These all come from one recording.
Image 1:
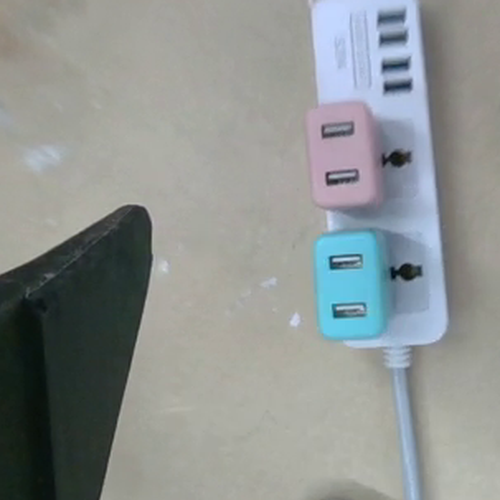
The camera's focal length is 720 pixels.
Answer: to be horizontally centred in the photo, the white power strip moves left.
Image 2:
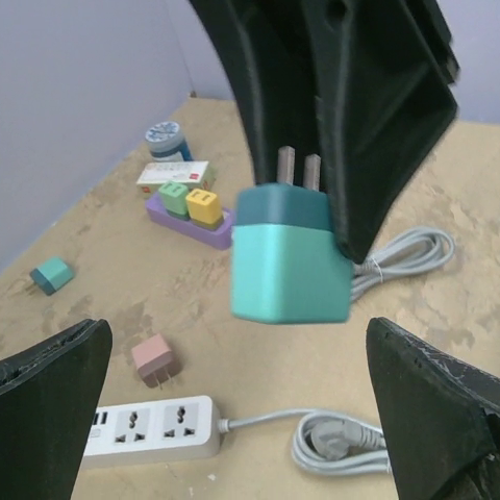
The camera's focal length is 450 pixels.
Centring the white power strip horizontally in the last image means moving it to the right.
